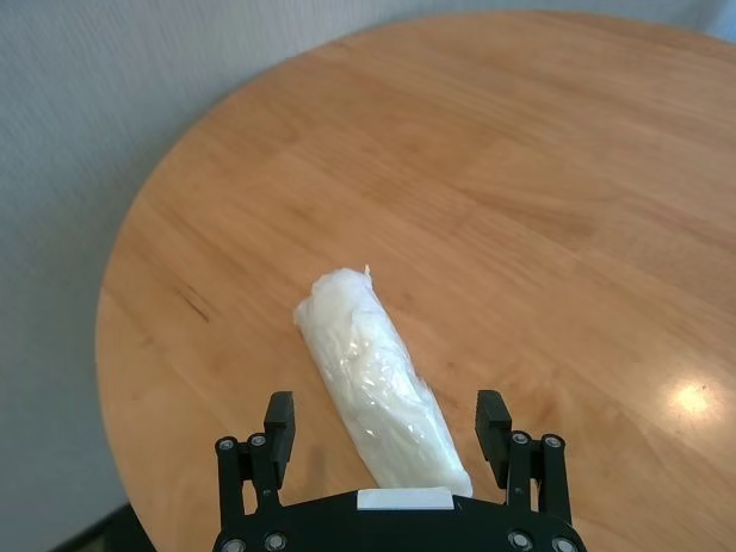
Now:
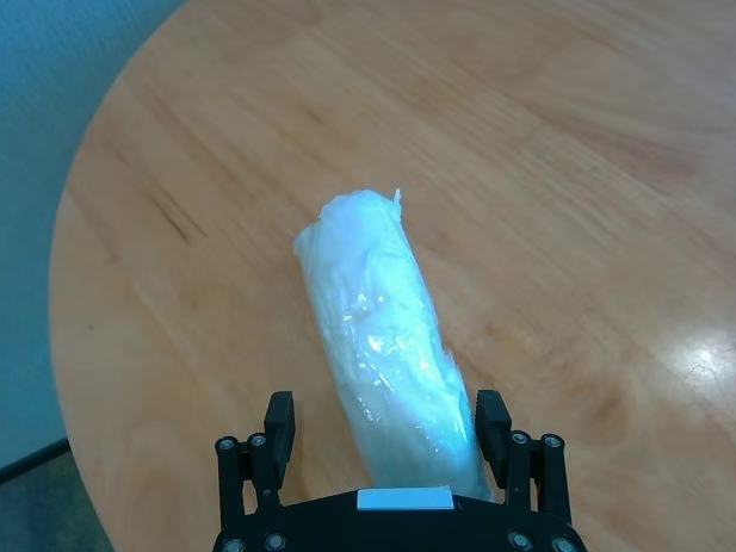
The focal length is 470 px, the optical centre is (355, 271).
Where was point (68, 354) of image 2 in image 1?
[117, 420]
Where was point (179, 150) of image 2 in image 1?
[194, 250]
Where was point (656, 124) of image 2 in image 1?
[562, 198]
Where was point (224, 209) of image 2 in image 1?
[235, 292]
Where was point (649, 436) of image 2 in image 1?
[578, 433]
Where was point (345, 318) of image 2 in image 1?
[342, 362]
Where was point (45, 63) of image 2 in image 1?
[71, 187]
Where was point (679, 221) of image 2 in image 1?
[585, 269]
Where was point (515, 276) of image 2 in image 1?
[467, 322]
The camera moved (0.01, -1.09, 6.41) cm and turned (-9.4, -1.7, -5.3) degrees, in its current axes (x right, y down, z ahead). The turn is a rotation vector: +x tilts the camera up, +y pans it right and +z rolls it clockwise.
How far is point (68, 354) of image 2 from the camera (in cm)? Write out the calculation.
In image 1: (117, 420)
Lens distortion: small
Corrected for the turn = (117, 420) rotated by (9.4, 1.7, 5.3) degrees = (133, 317)
Disparity in x = 133 - 68 = 65 px
Pixels from centre = 133 - 355 = -222 px
Depth = (focal length × move right - pixels from centre × move ahead) / disparity = (470 × 0.01 - (-222) × 6.41) / 65 = (4.7 - (-1423.02)) / 65 = 1427.72 / 65 = 22.0 cm
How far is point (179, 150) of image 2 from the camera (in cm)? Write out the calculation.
In image 1: (194, 250)
Lens distortion: small
Corrected for the turn = (194, 250) rotated by (9.4, 1.7, 5.3) degrees = (212, 158)
Disparity in x = 212 - 179 = 33 px
Pixels from centre = 212 - 355 = -143 px
Depth = (focal length × move right - pixels from centre × move ahead) / disparity = (470 × 0.01 - (-143) × 6.41) / 33 = (4.7 - (-916.63)) / 33 = 921.33 / 33 = 27.9 cm
